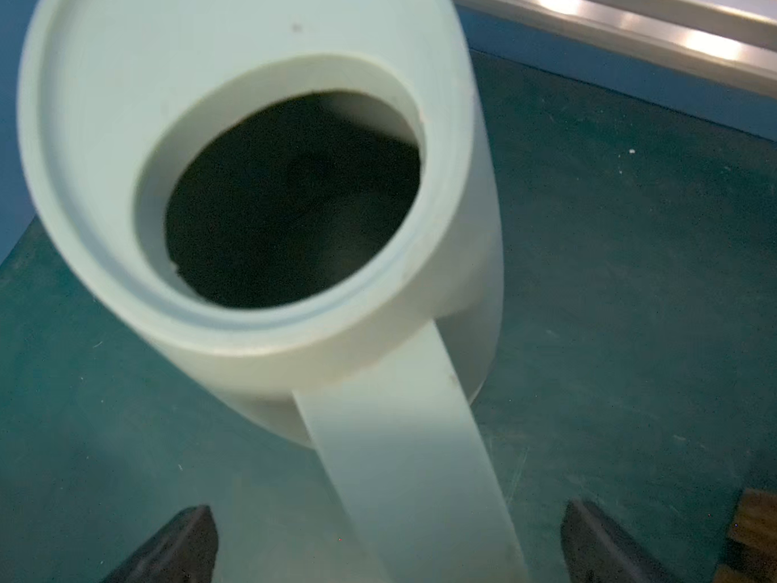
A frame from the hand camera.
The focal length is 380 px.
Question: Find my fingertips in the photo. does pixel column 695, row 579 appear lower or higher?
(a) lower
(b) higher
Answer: a

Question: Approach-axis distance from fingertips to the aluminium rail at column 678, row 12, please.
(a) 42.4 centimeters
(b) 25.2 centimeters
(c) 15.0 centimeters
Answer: c

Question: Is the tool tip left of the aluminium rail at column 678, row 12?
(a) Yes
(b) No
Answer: a

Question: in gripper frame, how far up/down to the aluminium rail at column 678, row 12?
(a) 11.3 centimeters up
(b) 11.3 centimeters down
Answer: a

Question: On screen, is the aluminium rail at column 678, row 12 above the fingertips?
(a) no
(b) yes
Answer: b

